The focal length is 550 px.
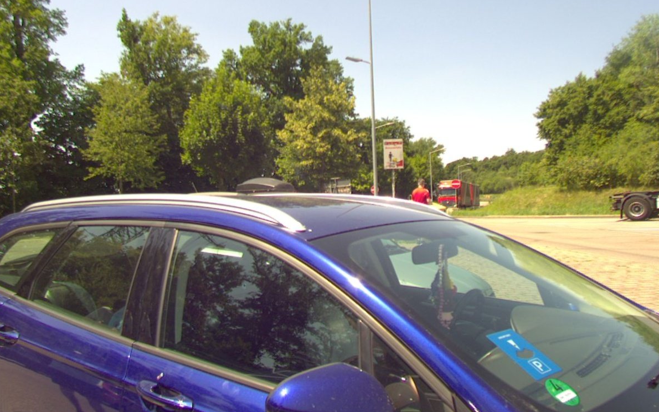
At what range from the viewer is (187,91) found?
1883 inches

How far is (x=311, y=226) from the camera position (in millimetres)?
2581

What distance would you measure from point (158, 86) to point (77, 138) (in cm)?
838

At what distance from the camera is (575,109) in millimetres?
47350

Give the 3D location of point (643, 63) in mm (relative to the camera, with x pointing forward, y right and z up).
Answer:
(44435, 24130, 10747)

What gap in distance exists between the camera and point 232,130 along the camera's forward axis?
113 feet

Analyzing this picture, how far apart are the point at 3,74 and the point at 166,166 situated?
21123mm

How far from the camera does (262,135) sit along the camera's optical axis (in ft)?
116

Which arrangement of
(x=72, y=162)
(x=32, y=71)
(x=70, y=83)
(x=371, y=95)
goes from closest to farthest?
(x=371, y=95)
(x=32, y=71)
(x=72, y=162)
(x=70, y=83)

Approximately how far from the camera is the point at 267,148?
3760 cm

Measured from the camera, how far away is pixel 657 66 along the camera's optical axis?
150 feet

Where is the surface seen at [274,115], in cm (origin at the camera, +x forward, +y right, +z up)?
(6800, -687, 1092)

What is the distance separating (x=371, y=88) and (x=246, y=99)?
11.6 metres

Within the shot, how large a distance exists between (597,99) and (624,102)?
5741 mm

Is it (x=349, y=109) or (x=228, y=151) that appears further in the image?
(x=228, y=151)

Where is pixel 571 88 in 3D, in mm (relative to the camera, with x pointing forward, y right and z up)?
(48676, 20581, 9794)

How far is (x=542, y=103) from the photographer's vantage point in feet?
166

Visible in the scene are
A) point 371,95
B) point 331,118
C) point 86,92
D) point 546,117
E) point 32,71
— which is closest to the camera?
point 331,118

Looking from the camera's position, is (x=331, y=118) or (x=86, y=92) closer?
(x=331, y=118)

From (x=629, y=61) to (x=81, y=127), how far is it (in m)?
45.8

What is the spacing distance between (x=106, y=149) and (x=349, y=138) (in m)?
16.5

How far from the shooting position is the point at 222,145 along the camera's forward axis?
111ft
